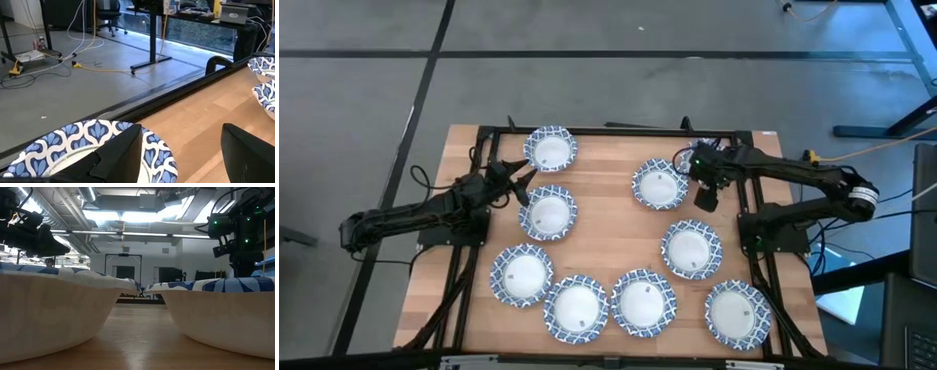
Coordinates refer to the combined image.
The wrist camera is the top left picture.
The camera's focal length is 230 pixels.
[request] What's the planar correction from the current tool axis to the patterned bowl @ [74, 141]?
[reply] Lining up the fingers on the patterned bowl @ [74, 141] means moving them 0.134 m to the left and 0.113 m down.
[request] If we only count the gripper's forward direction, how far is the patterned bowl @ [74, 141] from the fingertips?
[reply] Moving straight along its axis, the tool tip reaches the level of the patterned bowl @ [74, 141] after 0.178 m.
